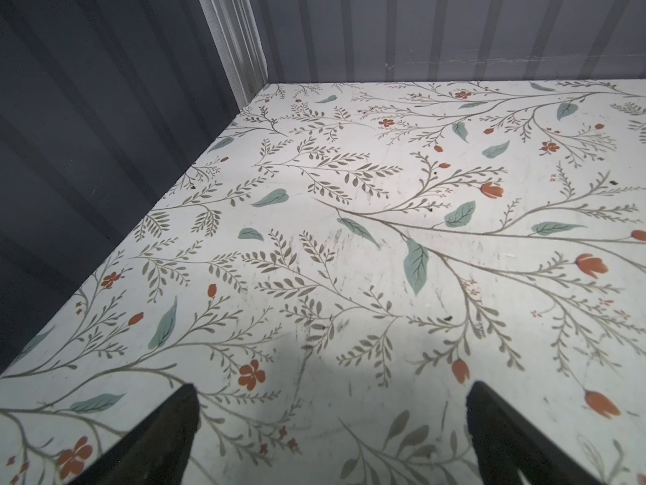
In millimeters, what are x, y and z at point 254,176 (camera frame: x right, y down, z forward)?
(-64, -58, 260)

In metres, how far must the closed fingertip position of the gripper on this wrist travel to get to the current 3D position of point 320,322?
0.066

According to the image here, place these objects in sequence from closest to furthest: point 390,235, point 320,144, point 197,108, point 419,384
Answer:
point 419,384
point 390,235
point 320,144
point 197,108

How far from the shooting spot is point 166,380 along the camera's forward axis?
154mm

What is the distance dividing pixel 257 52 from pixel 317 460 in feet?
1.502

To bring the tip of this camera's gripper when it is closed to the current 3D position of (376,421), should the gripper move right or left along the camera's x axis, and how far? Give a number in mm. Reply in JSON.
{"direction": "right", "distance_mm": 23}

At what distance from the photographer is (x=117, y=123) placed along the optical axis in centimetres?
27.0

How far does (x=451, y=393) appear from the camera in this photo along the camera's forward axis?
5.01 inches

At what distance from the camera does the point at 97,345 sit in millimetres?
175

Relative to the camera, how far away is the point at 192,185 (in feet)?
0.873

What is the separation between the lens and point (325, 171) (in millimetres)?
248

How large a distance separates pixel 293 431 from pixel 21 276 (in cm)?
24.1

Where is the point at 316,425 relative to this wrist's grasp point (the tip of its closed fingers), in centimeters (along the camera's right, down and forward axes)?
(-0.5, 3.0, 3.5)

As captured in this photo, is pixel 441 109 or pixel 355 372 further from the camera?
pixel 441 109

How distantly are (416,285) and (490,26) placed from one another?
1.063ft

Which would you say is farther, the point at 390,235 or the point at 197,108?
the point at 197,108

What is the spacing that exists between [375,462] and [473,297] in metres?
0.095

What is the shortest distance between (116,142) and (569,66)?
1.643ft

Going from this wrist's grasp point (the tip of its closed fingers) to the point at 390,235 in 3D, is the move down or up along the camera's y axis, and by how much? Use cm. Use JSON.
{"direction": "up", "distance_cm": 5.6}

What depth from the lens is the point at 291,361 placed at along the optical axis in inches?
5.87

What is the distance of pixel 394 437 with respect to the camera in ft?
0.397

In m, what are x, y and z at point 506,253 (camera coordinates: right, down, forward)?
(0.116, 0.006, 0.167)

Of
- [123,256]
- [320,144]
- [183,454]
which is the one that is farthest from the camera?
[320,144]

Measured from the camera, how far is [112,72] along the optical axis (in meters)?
0.261

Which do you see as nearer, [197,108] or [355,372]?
[355,372]

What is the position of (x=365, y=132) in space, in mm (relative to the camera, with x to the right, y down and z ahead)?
(44, -104, 277)

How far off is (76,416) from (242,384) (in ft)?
0.299
